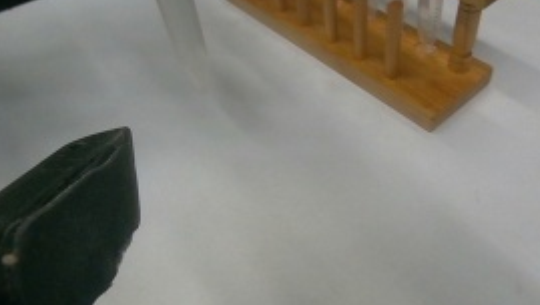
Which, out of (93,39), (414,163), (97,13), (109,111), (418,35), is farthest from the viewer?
(97,13)

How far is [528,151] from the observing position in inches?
10.08

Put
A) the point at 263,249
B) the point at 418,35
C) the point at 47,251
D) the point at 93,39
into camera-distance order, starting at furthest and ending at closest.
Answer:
the point at 93,39
the point at 418,35
the point at 263,249
the point at 47,251

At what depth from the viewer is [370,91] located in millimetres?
302

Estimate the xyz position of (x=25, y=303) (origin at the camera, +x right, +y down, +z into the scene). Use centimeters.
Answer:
(-3.2, 2.0, 6.2)

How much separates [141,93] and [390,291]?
0.229m

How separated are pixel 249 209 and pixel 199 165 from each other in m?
0.049

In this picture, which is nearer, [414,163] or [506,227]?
[506,227]

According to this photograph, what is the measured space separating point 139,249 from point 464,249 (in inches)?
6.86

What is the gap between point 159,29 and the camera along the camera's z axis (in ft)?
1.288

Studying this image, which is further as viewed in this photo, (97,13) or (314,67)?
(97,13)

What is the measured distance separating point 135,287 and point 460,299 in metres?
0.163

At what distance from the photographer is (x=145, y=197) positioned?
0.273m

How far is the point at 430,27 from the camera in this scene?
11.13 inches

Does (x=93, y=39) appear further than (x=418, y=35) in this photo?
Yes

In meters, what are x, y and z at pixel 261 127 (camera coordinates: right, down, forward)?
(-0.005, -0.017, 0.298)

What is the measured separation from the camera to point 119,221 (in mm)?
84

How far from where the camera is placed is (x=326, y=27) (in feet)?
1.037

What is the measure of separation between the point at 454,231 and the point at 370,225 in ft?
0.147

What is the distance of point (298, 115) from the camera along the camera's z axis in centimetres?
30.1

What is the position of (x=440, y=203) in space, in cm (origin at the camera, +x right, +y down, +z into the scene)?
(9.6, 2.9, 24.2)

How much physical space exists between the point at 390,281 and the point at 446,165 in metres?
0.083

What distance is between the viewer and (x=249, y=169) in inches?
10.89
